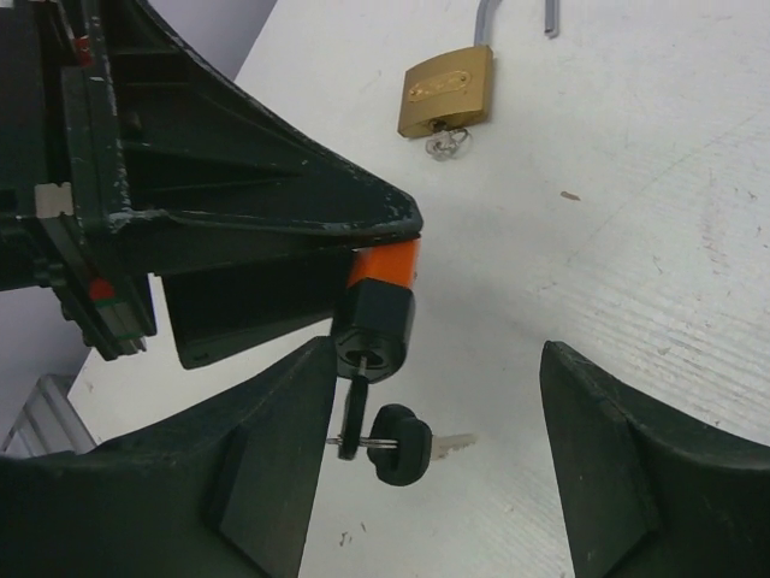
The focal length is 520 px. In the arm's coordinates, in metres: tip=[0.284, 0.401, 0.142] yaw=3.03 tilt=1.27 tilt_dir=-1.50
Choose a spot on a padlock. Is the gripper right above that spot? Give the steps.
Padlock: at (379, 302)
Where the gripper would land: (578, 405)
Offset right in the picture ≈ -0.014 m
Offset up in the picture ≈ 0.015 m
Picture right, in the arm's axes = (cos(yaw), sin(yaw)) = (cos(3.03), sin(3.03)) = (-0.994, 0.111)
Picture up, in the arm's axes = (-sin(yaw), cos(yaw)) = (-0.111, -0.994)
Move = offset right × picture right + offset up × picture up = -0.014 × (-0.994, 0.111) + 0.015 × (-0.111, -0.994) = (0.012, -0.016) m
New position = tip + move = (0.284, 0.401) + (0.012, -0.016) = (0.296, 0.385) m
Distance to move = √(0.012² + (-0.016)²) = 0.02000 m
Lined up (within 0.02 m)? 0.02000 ≥ 0.02, so no
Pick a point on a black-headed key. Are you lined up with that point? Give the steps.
Black-headed key: at (354, 416)
Where the gripper would land: (578, 405)
Offset right in the picture ≈ -0.029 m
Offset up in the picture ≈ -0.015 m
Picture right, in the arm's axes = (cos(yaw), sin(yaw)) = (cos(3.03), sin(3.03)) = (-0.994, 0.111)
Picture up, in the arm's axes = (-sin(yaw), cos(yaw)) = (-0.111, -0.994)
Move = offset right × picture right + offset up × picture up = -0.029 × (-0.994, 0.111) + (-0.015) × (-0.111, -0.994) = (0.030, 0.012) m
New position = tip + move = (0.284, 0.401) + (0.030, 0.012) = (0.314, 0.413) m
Distance to move = √(0.030² + 0.012²) = 0.032 m
Lined up (within 0.02 m)? 0.032 ≥ 0.02, so no
